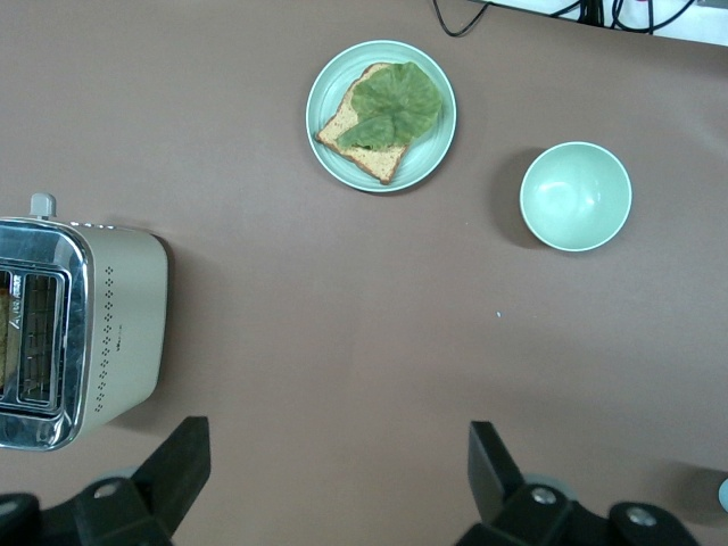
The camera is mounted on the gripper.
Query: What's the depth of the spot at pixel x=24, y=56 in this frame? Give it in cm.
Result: Close to 63.3cm.
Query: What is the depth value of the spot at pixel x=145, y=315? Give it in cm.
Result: That's 57.1cm.
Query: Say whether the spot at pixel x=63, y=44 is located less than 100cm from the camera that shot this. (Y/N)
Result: Y
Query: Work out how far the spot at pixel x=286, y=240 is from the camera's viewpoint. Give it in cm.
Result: About 62.4cm.
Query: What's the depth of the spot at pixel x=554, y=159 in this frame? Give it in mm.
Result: 560mm from the camera.
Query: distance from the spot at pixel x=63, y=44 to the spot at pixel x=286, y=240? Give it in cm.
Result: Looks like 42.9cm.
